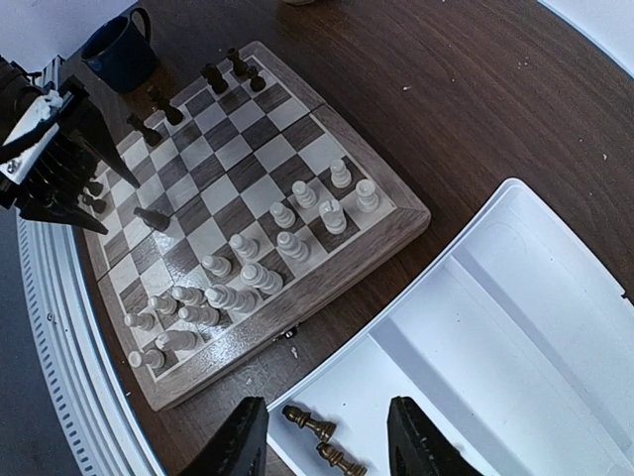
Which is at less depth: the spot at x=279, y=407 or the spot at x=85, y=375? The spot at x=279, y=407.
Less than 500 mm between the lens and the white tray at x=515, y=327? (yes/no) Yes.
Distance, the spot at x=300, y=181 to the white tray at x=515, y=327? 207 mm.
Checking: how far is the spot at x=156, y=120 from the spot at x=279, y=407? 322 mm.
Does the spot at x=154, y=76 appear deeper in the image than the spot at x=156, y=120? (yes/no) Yes.
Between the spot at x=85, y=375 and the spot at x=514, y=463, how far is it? 426 mm.
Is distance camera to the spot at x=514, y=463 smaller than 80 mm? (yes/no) No.
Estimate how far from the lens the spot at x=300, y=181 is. 261 mm.
